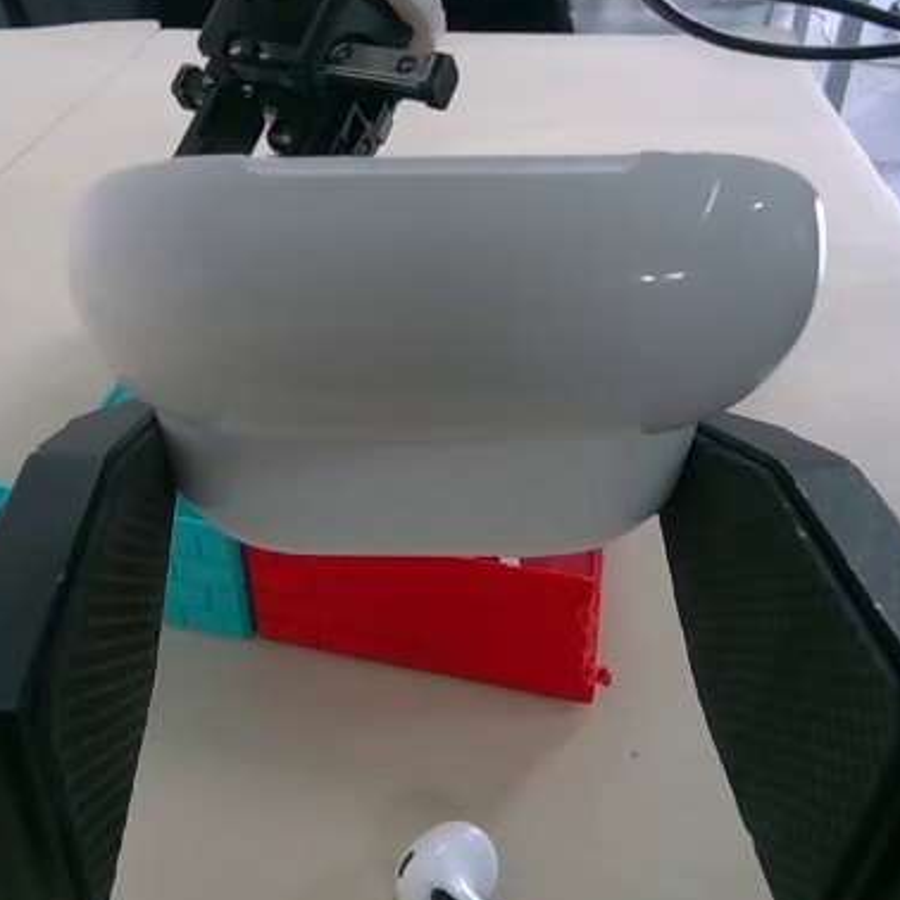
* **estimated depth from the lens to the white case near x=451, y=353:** 73 millimeters
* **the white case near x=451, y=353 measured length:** 56 millimeters
